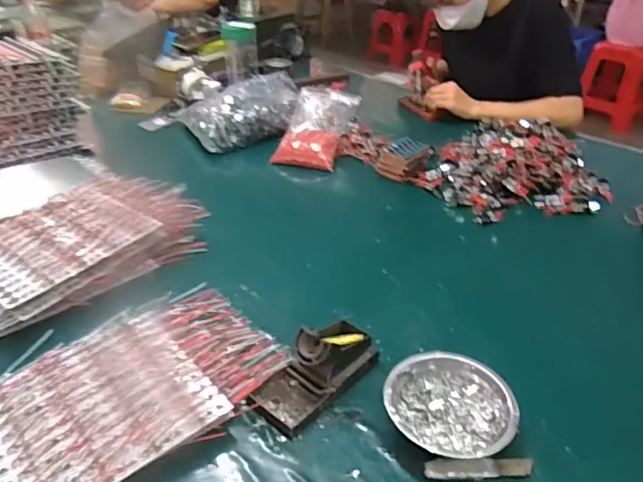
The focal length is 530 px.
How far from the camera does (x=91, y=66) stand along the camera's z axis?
4.765 ft

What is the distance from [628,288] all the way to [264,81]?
838 mm

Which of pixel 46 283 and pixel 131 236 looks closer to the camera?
pixel 46 283

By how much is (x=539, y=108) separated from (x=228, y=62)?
0.74m

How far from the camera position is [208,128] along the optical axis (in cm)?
110.8

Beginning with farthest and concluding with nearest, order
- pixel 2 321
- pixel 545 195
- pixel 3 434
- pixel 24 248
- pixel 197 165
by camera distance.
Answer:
1. pixel 197 165
2. pixel 545 195
3. pixel 24 248
4. pixel 2 321
5. pixel 3 434

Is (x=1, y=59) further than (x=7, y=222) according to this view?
Yes

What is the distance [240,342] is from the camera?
0.60 meters

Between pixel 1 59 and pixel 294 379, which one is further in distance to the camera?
pixel 1 59

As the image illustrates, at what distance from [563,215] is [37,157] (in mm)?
998

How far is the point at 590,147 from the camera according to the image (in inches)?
46.43

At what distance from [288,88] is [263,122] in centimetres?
13.2

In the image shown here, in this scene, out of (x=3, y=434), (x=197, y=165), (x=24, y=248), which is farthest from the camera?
(x=197, y=165)

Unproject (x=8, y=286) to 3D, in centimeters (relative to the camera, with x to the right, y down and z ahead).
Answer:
(-38.3, 5.6, 64.4)

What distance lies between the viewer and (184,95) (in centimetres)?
130.4

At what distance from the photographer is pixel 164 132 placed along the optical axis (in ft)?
3.91

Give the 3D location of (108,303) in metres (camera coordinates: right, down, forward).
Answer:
(-0.296, 0.087, 0.730)

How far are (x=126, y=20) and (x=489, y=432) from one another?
4.672ft

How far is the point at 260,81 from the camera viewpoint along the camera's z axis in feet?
3.86

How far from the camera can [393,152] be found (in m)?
0.99

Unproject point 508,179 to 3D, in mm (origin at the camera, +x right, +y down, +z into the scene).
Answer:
(332, -109, 936)

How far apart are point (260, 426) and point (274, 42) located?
4.356ft

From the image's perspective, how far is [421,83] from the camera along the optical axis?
1.36 metres
